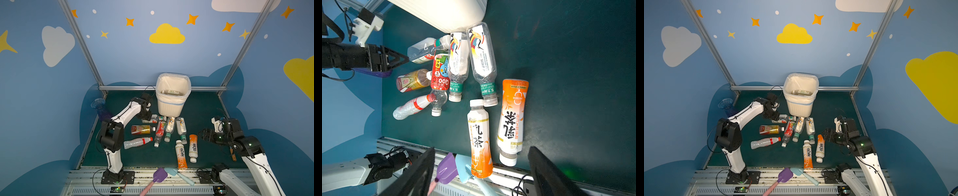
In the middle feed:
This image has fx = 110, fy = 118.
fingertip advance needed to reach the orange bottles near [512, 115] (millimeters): 131
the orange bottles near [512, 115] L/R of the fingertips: right
